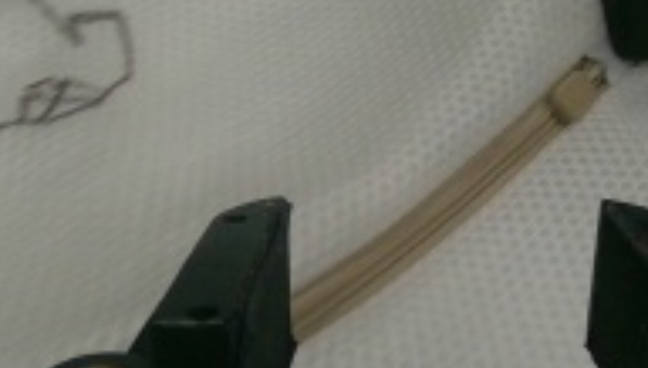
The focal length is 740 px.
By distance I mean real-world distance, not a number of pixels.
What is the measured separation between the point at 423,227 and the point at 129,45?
109 mm

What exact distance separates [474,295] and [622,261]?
10.0cm

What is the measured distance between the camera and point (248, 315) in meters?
0.078

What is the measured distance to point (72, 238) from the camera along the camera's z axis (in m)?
0.192

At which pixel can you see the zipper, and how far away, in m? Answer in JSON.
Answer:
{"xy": [433, 207], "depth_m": 0.202}

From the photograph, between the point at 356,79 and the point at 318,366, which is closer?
the point at 318,366

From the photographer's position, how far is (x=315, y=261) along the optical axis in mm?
183

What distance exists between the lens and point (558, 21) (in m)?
0.225

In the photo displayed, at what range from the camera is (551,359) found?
0.574ft

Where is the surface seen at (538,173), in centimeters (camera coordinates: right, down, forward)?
(6.3, -0.3, 21.1)

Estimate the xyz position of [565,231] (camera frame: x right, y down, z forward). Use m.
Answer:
(0.067, 0.013, 0.200)

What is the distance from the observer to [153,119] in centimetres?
21.9

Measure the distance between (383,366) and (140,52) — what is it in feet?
0.413

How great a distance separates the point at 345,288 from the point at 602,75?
0.111 m

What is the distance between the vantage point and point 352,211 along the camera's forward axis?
0.639 feet

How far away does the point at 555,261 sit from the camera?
19.4 centimetres
